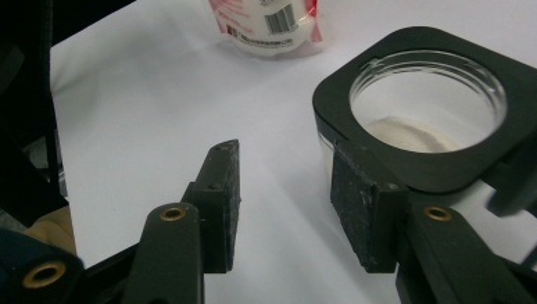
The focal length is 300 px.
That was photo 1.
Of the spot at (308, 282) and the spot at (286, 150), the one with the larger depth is the spot at (286, 150).
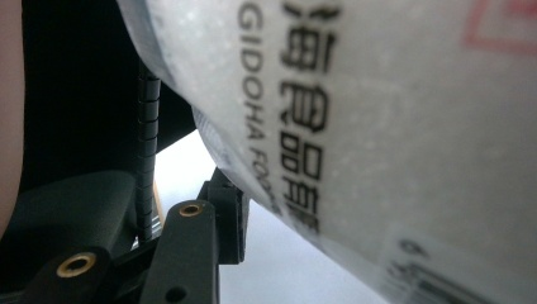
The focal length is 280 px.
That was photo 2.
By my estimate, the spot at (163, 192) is 31.6 cm from the camera.
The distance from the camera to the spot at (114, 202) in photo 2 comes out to 18.8 cm.
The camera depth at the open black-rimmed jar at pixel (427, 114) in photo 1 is 21.4 cm.
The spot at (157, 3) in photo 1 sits 43.3 cm from the camera.
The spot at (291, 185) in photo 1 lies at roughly 21.1 cm from the camera.
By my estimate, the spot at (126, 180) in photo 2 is 20.7 cm from the camera.
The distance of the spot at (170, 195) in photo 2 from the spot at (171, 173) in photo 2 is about 3.6 cm.
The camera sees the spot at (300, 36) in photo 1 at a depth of 25.6 cm.
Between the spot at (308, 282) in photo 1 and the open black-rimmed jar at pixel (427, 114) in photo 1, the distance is 14.1 cm.
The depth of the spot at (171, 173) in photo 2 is 33.4 cm.
